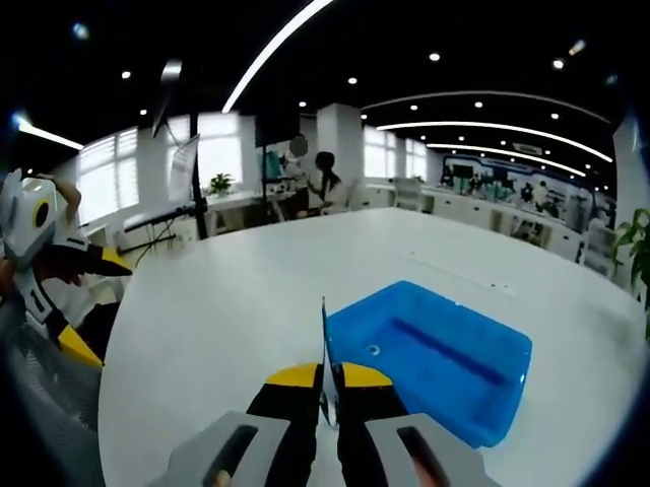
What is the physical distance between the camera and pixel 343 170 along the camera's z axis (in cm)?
407.0

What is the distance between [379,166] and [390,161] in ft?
1.441

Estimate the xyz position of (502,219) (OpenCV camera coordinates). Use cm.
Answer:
(241.1, -57.8, 220.4)

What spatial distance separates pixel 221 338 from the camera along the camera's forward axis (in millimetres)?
219

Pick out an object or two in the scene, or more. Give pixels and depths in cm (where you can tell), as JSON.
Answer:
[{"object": "container", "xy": [432, 358], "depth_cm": 18.3}, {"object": "tweezers", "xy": [323, 349]}]

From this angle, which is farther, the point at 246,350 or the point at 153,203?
the point at 153,203

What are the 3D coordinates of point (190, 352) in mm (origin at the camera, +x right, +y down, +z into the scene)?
(-154, 102, 190)

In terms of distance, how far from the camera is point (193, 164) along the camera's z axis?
0.536m

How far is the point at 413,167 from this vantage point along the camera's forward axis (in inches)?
211.72

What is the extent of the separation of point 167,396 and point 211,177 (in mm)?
4418

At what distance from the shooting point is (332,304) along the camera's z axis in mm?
287

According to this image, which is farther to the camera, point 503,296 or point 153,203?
point 153,203

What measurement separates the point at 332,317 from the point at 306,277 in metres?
0.188

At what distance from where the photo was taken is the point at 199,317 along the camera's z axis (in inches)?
9.91

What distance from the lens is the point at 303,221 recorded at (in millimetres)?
775

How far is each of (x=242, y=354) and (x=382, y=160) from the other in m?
5.845

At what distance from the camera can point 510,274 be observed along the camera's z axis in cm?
34.6

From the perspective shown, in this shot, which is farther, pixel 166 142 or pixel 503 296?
pixel 166 142
